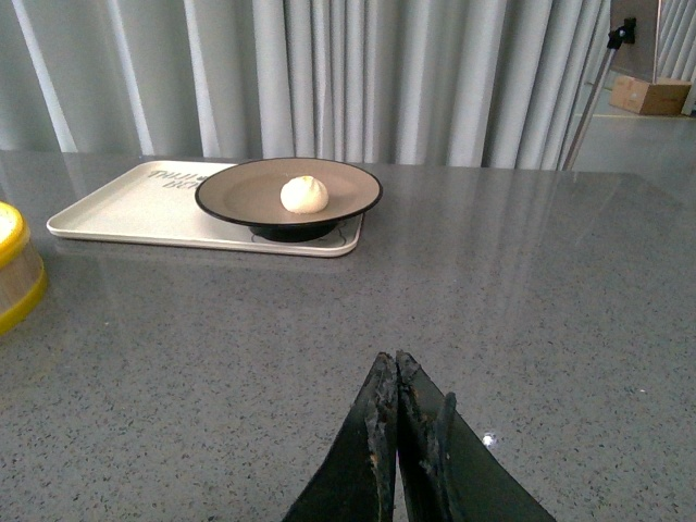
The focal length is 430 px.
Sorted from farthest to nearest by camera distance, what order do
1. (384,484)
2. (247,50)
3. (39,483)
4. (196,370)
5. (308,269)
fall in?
(247,50) → (308,269) → (196,370) → (39,483) → (384,484)

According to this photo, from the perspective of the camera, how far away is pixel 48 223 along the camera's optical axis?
1.663 ft

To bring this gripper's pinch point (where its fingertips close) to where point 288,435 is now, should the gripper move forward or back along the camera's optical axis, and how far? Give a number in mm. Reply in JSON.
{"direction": "forward", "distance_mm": 177}

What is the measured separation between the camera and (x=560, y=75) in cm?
68.5

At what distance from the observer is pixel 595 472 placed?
10.22 inches

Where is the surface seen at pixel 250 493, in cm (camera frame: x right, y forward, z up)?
(-5.5, 24.3, -12.8)

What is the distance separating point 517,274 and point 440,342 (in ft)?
0.491

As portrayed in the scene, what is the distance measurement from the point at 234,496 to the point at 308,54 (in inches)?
25.48

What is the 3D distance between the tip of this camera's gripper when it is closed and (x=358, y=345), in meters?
0.258

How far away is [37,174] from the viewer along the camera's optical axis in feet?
2.280

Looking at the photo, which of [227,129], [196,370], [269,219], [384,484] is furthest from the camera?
[227,129]

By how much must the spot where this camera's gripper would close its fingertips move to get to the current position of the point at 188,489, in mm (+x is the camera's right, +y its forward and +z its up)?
(-99, 144, -105)

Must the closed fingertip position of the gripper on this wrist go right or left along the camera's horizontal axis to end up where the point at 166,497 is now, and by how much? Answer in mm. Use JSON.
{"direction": "left", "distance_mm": 109}

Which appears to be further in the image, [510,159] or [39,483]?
[510,159]

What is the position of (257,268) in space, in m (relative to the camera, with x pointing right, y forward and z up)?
(-0.096, 0.454, -0.002)

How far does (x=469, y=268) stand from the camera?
1.526 feet

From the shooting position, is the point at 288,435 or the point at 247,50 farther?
the point at 247,50

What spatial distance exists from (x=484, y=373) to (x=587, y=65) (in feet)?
1.955

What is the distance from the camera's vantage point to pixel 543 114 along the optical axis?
72.1 cm

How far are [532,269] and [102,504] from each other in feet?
1.394

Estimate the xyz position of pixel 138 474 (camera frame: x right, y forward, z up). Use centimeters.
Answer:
(-12.3, 25.2, -12.2)

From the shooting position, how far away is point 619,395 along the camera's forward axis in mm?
314

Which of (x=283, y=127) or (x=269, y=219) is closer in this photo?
(x=269, y=219)

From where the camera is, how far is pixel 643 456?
27.1 cm

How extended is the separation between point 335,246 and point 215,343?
0.189 m

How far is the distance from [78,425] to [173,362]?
7.3 centimetres

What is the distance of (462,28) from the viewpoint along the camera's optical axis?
2.244 feet
